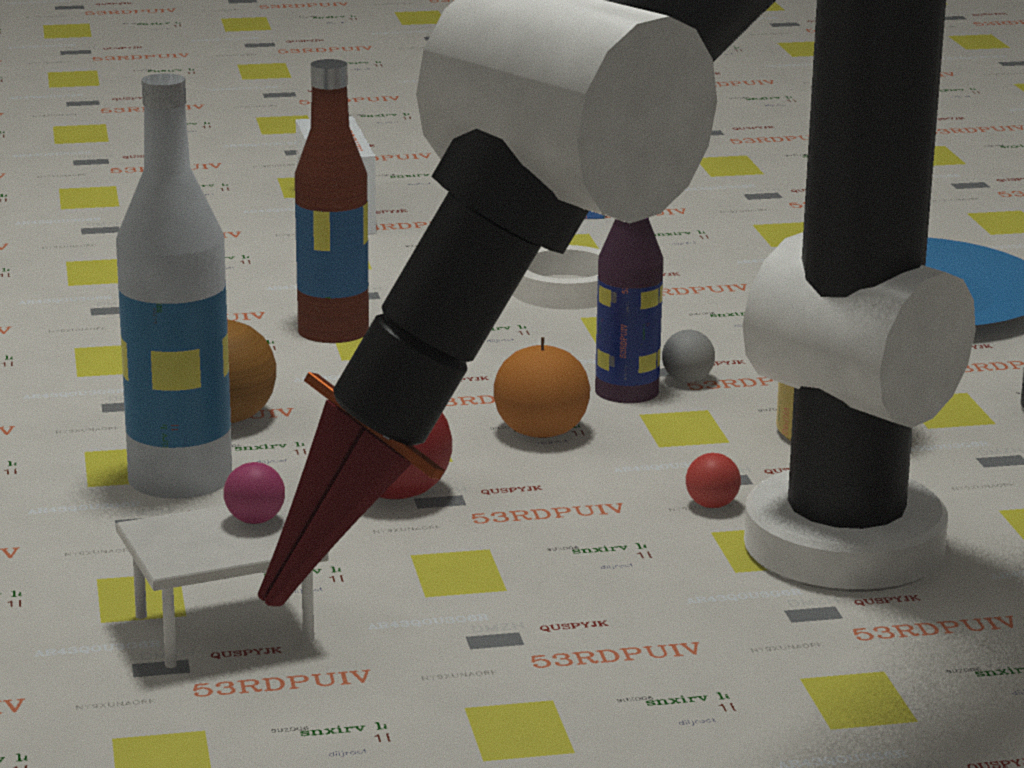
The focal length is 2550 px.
From the camera's point of view, is the ball seen at (254, 492) or the spot at pixel (986, 171) farther away?
the spot at pixel (986, 171)
Please tell me the depth of the spot at pixel (700, 685) as seen from the camera.
1.59m
the camera and the bottle seen at (173, 314) less than 0.7m apart? True or false?
false
What is the distance between the camera and the spot at pixel (116, 211)?
2.43m
